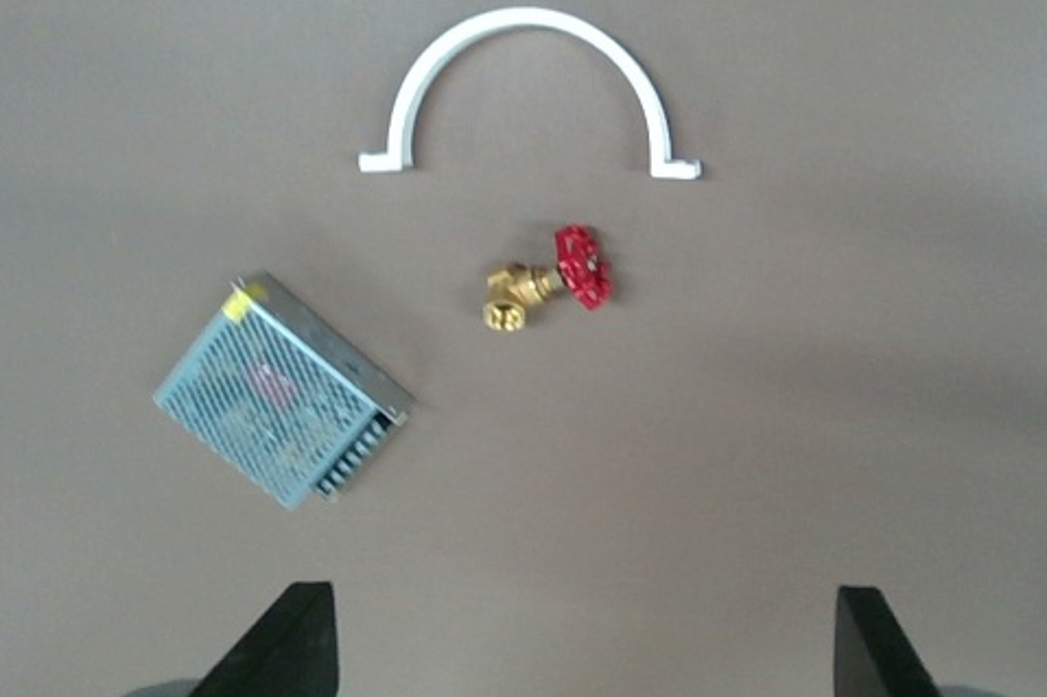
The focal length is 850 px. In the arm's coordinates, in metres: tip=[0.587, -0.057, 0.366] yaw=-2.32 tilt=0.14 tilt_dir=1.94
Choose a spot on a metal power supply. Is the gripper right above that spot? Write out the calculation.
Metal power supply: at (274, 390)
Going straight down, the gripper lands at: (659, 283)
Offset right in the picture ≈ -0.239 m
Offset up in the picture ≈ -0.061 m
Picture right, in the arm's axes = (cos(yaw), sin(yaw)) = (cos(-2.32), sin(-2.32)) = (-0.681, -0.732)
Picture up, in the arm's axes = (-sin(yaw), cos(yaw)) = (0.732, -0.681)
Move = offset right × picture right + offset up × picture up = -0.239 × (-0.681, -0.732) + (-0.061) × (0.732, -0.681) = (0.118, 0.216) m
Target = tip + move = (0.587, -0.057) + (0.118, 0.216) = (0.705, 0.159) m
Distance to move = √(0.118² + 0.216²) = 0.246 m
Lined up (within 0.02 m)? 0.246 ≥ 0.02, so no
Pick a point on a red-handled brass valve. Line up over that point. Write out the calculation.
Red-handled brass valve: at (516, 289)
Going straight down, the gripper lands at: (659, 283)
Offset right in the picture ≈ -0.083 m
Offset up in the picture ≈ 0.002 m
Picture right, in the arm's axes = (cos(yaw), sin(yaw)) = (cos(-2.32), sin(-2.32)) = (-0.681, -0.732)
Picture up, in the arm's axes = (-sin(yaw), cos(yaw)) = (0.732, -0.681)
Move = offset right × picture right + offset up × picture up = -0.083 × (-0.681, -0.732) + 0.002 × (0.732, -0.681) = (0.058, 0.059) m
Target = tip + move = (0.587, -0.057) + (0.058, 0.059) = (0.645, 0.002) m
Distance to move = √(0.058² + 0.059²) = 0.083 m
Lined up to begin with (within 0.02 m)? 0.083 ≥ 0.02, so no
